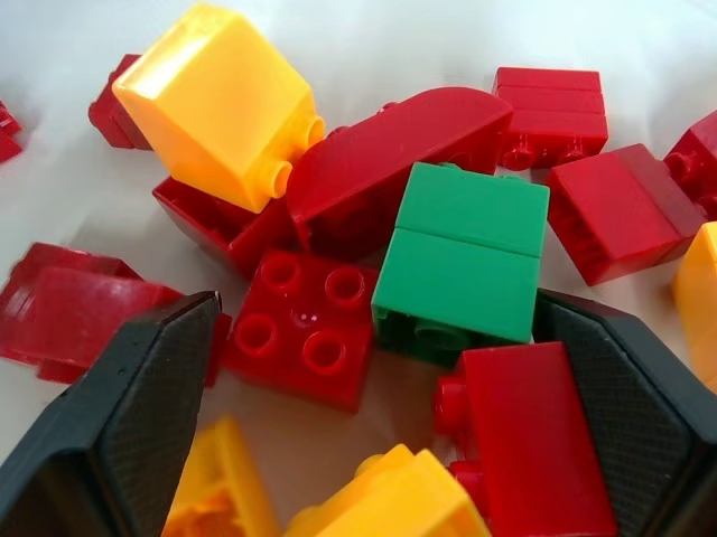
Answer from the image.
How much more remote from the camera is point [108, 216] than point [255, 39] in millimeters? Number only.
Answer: 39
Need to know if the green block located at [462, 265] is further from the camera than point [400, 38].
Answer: no
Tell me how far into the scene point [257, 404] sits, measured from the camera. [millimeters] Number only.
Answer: 105
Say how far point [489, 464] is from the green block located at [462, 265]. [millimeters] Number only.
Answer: 38
